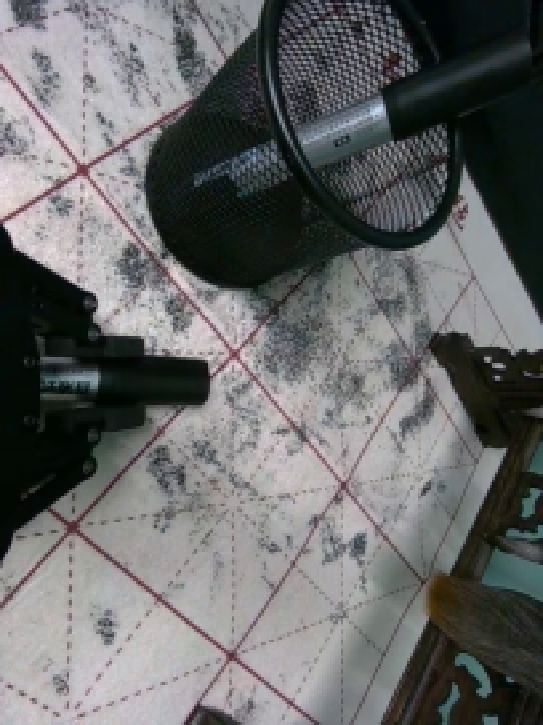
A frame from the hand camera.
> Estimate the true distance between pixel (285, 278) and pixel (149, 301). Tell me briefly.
Measured point to point, pixel (285, 278) and pixel (149, 301) are 7.4 cm apart.
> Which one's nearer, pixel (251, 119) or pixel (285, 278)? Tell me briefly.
Of pixel (251, 119) and pixel (285, 278), nearest the camera position is pixel (251, 119).
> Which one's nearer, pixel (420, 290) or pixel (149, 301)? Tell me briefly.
Checking pixel (420, 290) against pixel (149, 301), the one with less depth is pixel (149, 301).
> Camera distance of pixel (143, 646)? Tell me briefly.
Along the camera's viewing axis, pixel (143, 646) is 18.1 cm out.
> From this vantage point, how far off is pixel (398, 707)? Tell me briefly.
From where the picture was taken, pixel (398, 707) is about 18.8 cm away.
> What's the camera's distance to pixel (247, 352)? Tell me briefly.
The distance between the lens and pixel (247, 352) is 21.6 cm.
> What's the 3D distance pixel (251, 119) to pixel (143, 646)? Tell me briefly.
The distance of pixel (251, 119) from pixel (143, 646) is about 19.9 cm.
